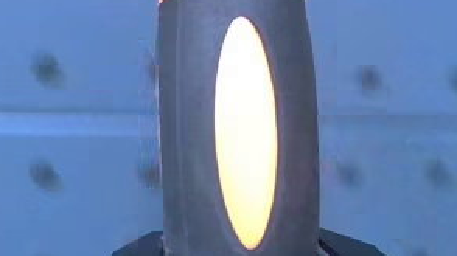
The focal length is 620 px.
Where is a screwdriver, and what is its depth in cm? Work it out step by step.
Location: (235, 48)
Edge pixels: (166, 248), (316, 244)
Span in the image = √((316 - 166)² + (248 - 244)²) = 150 px
Physical span ≈ 2.0 cm
Depth = focal length × physical span / span in the image = 620 × 2.0 / 150 = 8.3 cm
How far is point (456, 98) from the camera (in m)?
0.143
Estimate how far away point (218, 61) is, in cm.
8.4
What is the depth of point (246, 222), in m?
0.083
